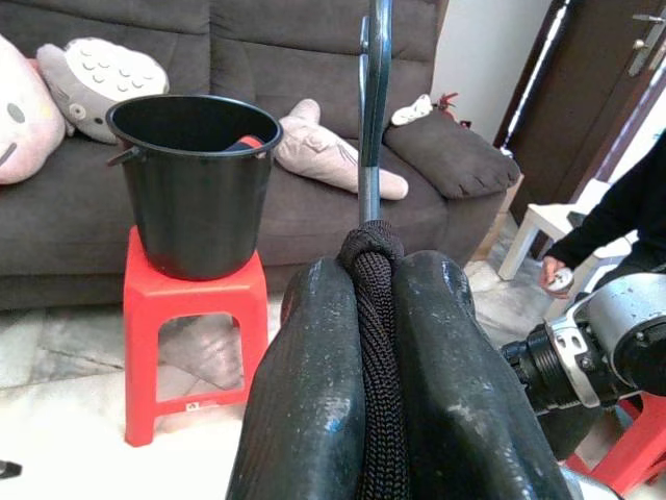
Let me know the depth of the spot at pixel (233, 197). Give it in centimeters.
71 cm.
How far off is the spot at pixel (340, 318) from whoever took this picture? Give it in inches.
3 in.
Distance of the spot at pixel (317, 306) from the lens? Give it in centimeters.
7 cm.
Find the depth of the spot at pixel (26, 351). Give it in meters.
1.00 m.
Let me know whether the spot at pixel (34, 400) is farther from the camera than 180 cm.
No.
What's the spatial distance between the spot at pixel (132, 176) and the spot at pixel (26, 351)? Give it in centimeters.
62 cm.
